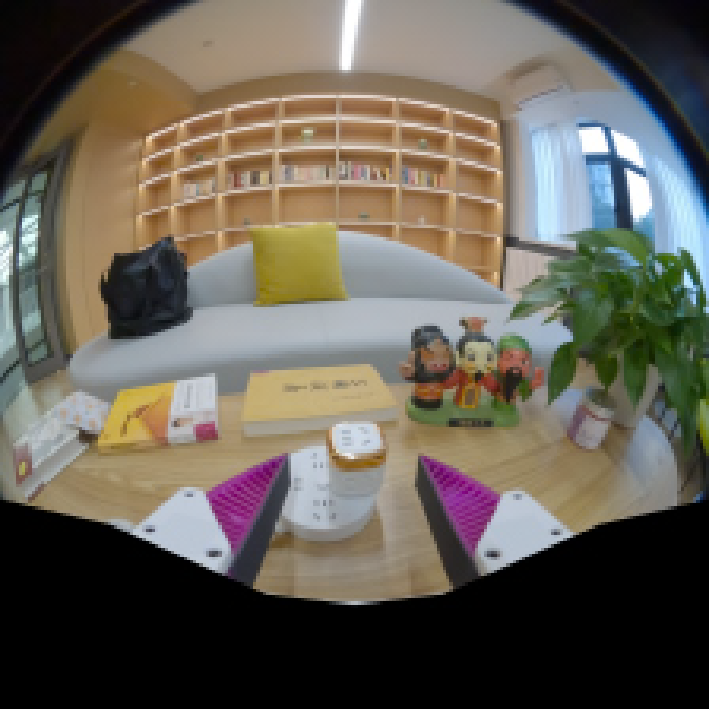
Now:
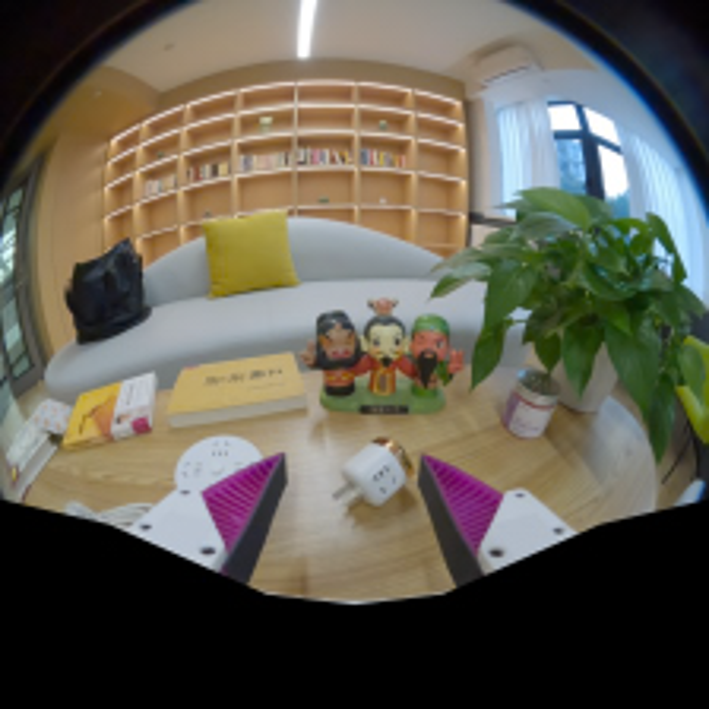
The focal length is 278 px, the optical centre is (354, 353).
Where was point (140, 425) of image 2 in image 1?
[206, 431]
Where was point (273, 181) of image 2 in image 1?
[314, 194]
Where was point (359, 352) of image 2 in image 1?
[452, 367]
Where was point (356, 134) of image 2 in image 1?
[397, 151]
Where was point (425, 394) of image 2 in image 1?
[505, 408]
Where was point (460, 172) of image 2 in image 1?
[496, 194]
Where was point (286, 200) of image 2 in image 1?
[327, 214]
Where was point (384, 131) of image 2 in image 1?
[424, 150]
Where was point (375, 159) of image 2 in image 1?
[415, 178]
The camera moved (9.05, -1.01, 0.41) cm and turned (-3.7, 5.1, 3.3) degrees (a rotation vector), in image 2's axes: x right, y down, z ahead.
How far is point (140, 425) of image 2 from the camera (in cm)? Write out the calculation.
In image 1: (206, 431)
Lens distortion: too large to triangulate
Depth by eye ≈ 28.4 cm
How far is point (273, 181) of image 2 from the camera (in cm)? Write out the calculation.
In image 1: (314, 194)
Lens distortion: too large to triangulate
Depth by eye ≈ 214.4 cm
